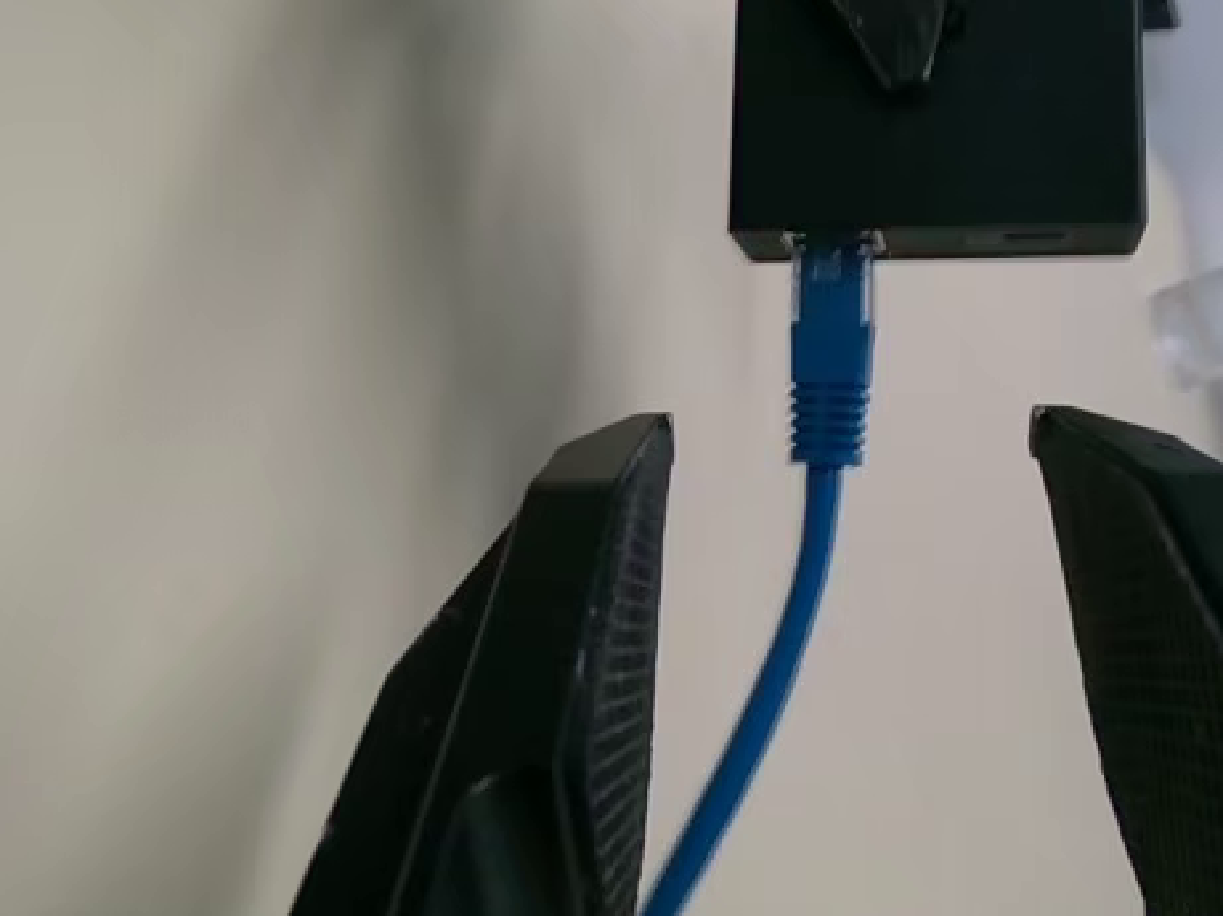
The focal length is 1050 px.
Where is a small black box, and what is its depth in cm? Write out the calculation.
Location: (1014, 157)
Edges: (735, 91), (1138, 81)
Size in pixels = √((1138 − 735)² + (91 − 81)²) = 403 px
Actual size ≈ 6.0 cm
Depth = focal length × actual size ÷ size in pixels = 1050 × 6.0 ÷ 403 = 15.6 cm
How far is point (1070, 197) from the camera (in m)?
0.151
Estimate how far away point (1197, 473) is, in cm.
7.6
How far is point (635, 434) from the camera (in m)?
0.096
